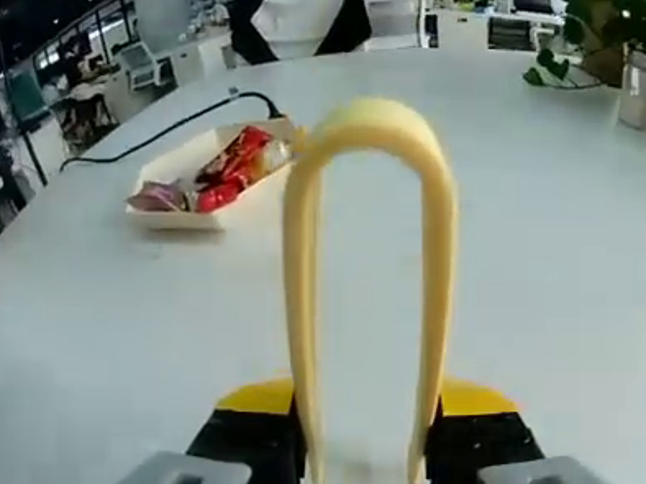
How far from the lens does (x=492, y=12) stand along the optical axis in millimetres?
1983

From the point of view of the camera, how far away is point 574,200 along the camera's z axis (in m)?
0.245

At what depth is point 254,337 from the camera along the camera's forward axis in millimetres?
208

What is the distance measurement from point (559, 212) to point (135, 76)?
3.985 m

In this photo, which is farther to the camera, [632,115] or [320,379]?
[632,115]

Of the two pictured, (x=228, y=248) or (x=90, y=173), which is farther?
(x=90, y=173)

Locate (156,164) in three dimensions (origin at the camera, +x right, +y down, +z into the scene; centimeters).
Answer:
(-21.0, -9.3, 39.0)

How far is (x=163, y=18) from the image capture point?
14.203 feet

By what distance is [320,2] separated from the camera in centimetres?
91.3

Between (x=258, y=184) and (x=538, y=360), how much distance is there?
0.247 metres

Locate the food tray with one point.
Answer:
(210, 179)

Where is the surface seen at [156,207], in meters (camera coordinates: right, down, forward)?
(-0.163, -0.031, 0.308)

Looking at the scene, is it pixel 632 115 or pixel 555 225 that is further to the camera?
pixel 632 115

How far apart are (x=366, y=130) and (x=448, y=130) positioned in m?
0.390

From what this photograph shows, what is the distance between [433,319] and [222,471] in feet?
0.170

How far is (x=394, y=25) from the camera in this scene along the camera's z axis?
6.329ft

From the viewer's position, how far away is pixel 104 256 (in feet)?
1.020

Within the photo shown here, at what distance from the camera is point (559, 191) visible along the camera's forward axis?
26.0 cm
